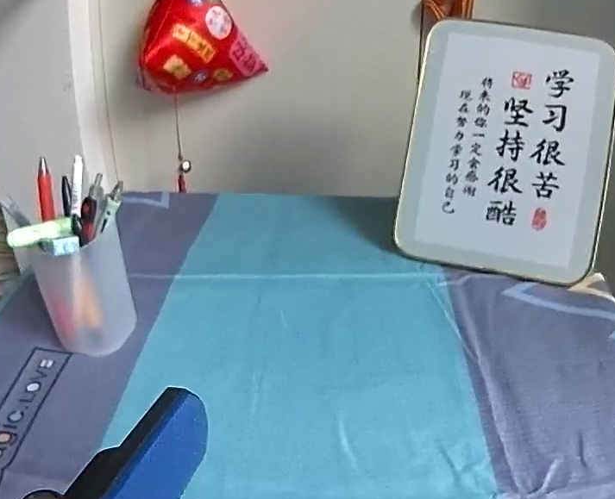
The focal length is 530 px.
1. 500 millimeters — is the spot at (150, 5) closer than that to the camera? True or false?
false
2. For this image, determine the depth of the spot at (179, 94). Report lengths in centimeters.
81.6 centimeters
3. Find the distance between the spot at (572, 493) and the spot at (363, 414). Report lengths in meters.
0.143 meters
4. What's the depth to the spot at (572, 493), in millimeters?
259 millimeters
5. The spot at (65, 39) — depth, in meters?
0.733 meters
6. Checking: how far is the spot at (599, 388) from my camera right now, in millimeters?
332 millimeters
